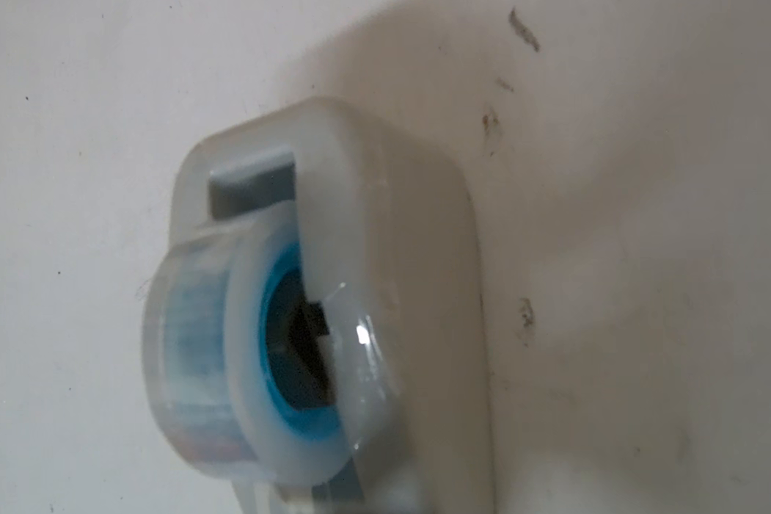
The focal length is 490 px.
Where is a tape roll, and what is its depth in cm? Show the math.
Pixel: (238, 380)
Edges: (145, 378), (311, 340)
Apparent size = √((311 − 145)² + (378 − 340)²) = 170 px
Physical size ≈ 2.8 cm
Distance from the camera = focal length × physical size / apparent size = 490 × 2.8 / 170 = 8.1 cm
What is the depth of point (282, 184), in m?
0.095
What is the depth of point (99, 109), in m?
0.201
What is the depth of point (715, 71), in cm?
10.5
